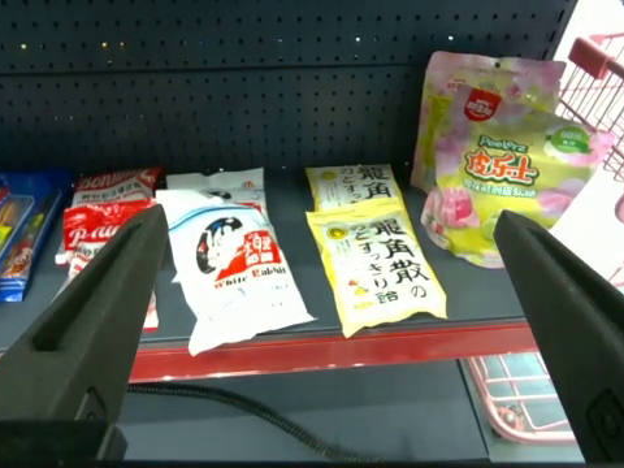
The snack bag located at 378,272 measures 117 millimetres across.
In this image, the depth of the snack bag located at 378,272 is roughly 500 millimetres.
